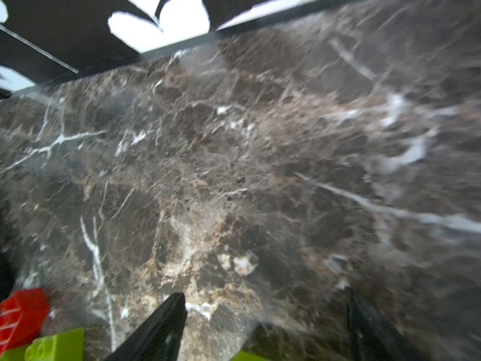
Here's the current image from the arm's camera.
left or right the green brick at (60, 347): left
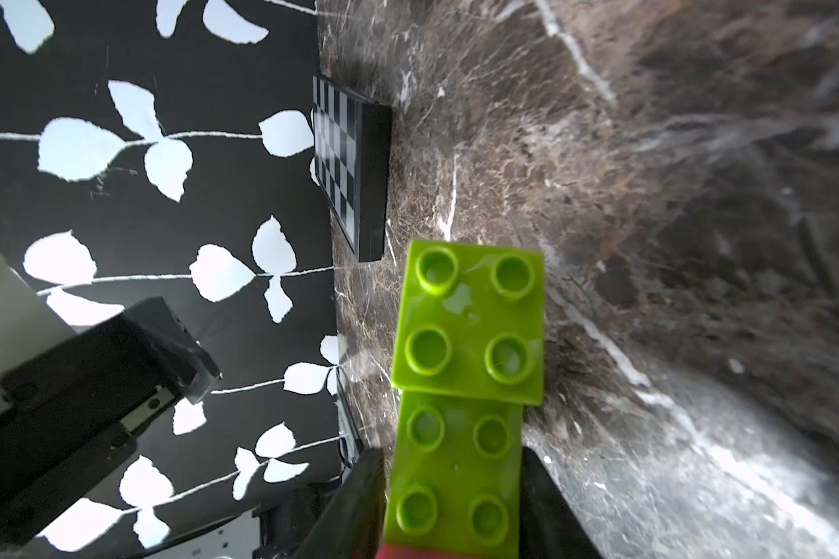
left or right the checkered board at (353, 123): left
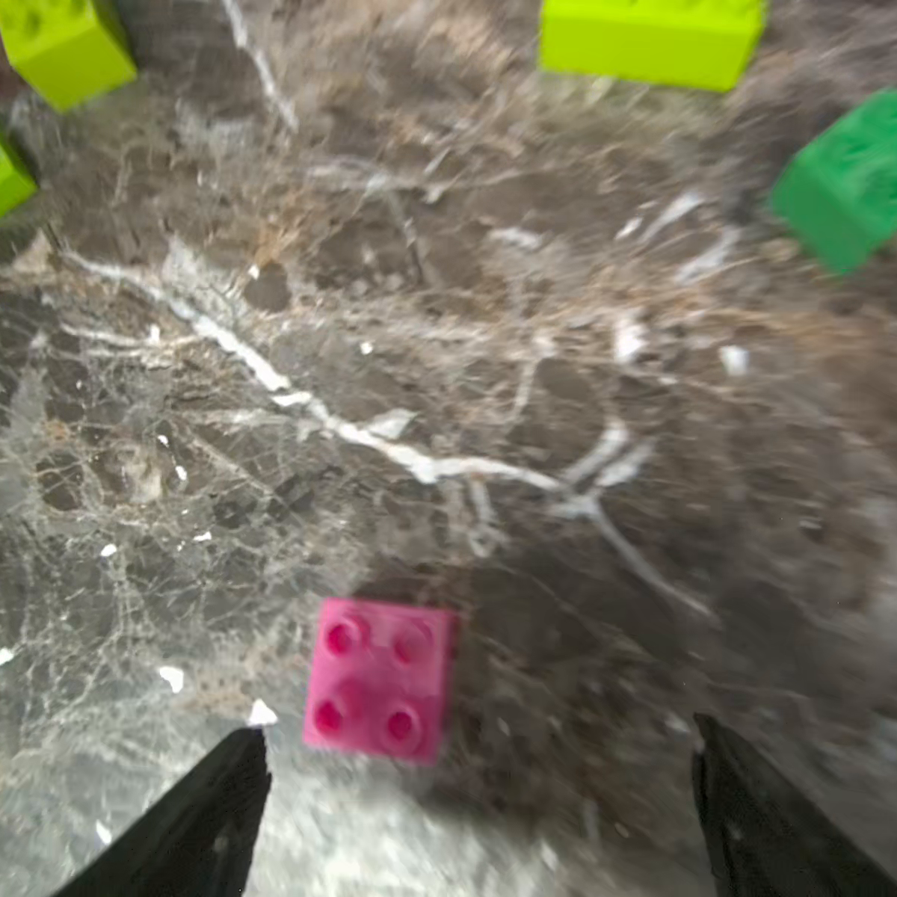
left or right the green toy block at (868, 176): right
